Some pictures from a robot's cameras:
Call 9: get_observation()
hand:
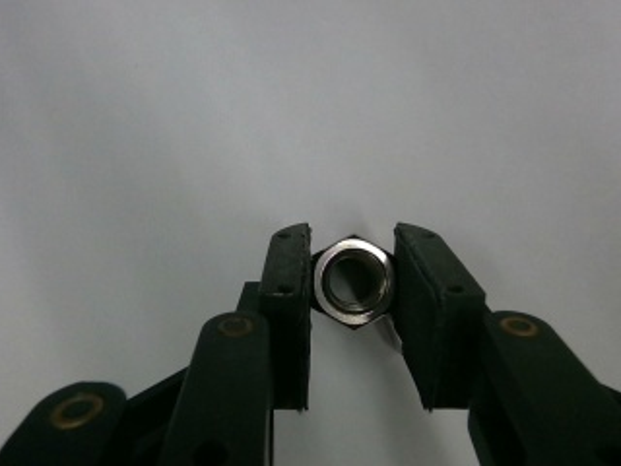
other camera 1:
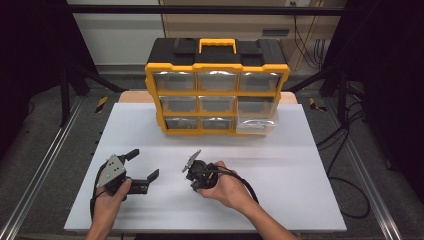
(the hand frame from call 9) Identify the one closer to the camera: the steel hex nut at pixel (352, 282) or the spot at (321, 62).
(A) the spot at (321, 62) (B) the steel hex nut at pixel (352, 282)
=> (B) the steel hex nut at pixel (352, 282)
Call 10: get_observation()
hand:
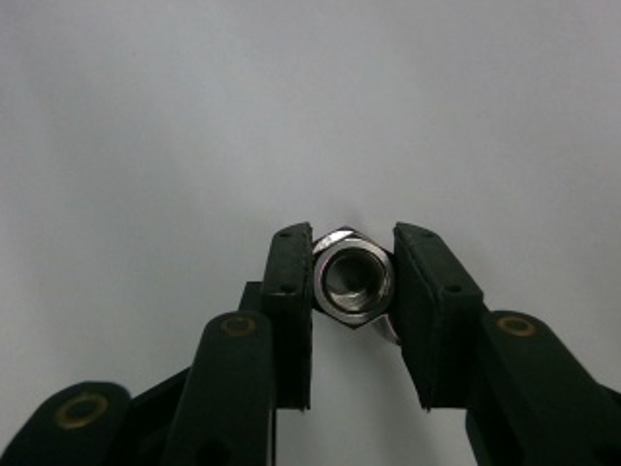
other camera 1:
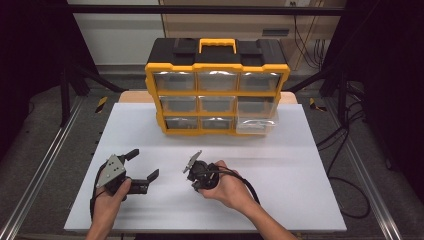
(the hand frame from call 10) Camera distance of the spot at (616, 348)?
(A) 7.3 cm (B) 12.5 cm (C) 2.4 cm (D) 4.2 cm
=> (B) 12.5 cm
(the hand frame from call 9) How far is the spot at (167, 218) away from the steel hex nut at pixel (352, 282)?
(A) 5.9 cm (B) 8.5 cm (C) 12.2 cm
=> (A) 5.9 cm
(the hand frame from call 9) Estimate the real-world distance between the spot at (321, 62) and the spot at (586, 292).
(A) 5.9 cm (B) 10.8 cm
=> (B) 10.8 cm
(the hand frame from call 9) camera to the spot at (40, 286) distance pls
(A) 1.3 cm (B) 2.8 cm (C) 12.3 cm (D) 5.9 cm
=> (C) 12.3 cm
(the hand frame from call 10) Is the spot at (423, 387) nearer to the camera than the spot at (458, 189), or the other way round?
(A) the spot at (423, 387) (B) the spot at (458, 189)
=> (A) the spot at (423, 387)
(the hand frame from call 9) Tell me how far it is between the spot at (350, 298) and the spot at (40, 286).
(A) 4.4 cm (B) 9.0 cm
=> (B) 9.0 cm
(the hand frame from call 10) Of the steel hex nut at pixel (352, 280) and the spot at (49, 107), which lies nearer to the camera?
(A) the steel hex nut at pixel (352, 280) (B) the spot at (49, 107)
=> (A) the steel hex nut at pixel (352, 280)
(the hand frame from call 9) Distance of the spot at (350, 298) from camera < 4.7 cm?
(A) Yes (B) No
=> (B) No
